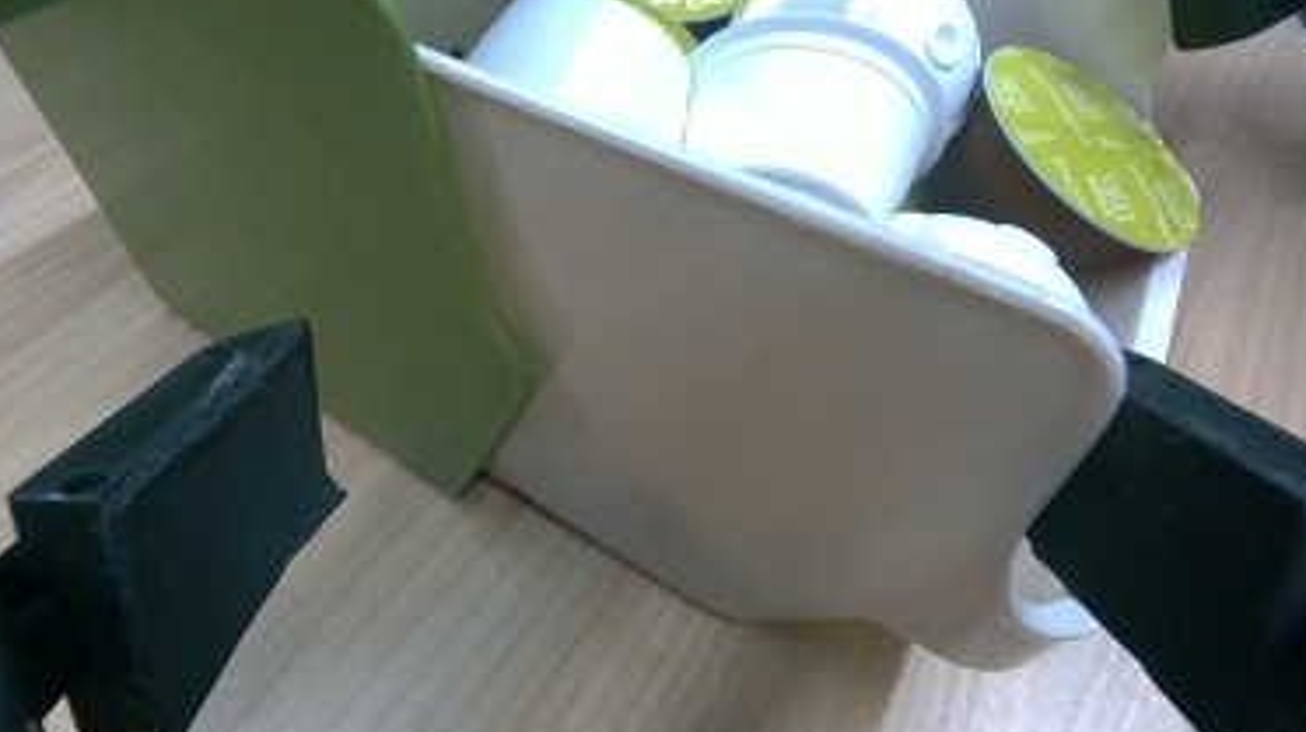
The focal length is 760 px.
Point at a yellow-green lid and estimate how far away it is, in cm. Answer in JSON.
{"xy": [1097, 152], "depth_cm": 15.1}
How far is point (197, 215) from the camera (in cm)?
16.3
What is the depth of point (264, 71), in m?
0.11
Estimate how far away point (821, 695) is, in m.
0.15
